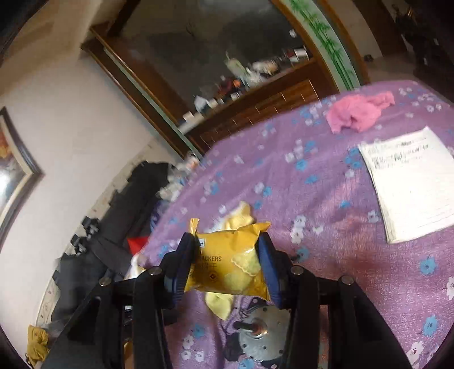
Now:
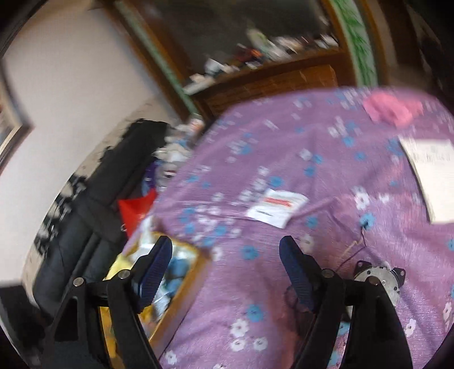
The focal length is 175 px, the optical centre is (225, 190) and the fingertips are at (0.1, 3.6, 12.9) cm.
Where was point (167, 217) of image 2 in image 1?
[151, 255]
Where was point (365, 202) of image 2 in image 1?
[300, 236]
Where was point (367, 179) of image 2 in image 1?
[312, 206]
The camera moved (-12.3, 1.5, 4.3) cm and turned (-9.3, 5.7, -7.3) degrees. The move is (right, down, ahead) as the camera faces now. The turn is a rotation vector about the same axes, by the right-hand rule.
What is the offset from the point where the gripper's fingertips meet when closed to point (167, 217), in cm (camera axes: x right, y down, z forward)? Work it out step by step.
Same point in image 1: (151, 255)
Lens distortion: too large to triangulate
Depth by eye ≈ 36.3 cm
Right of the camera ≈ -12.8 cm
Down from the camera ≈ 5.9 cm
From the fingertips = (right, down, depth) - fingertips = (-12.8, 5.9, 36.3) - (0.1, 3.6, 12.9) = (-12.9, 2.3, 23.4) cm
Would the fingertips close on that exact spot? no
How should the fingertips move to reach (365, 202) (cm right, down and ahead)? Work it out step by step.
Same point in image 1: (300, 236)
Lens distortion: too large to triangulate
Depth by eye ≈ 19.3 cm
Right of the camera ≈ 20.3 cm
Down from the camera ≈ 1.8 cm
From the fingertips = (right, down, depth) - fingertips = (20.3, 1.8, 19.3) - (0.1, 3.6, 12.9) = (20.2, -1.8, 6.4) cm
Would the fingertips close on that exact spot? no
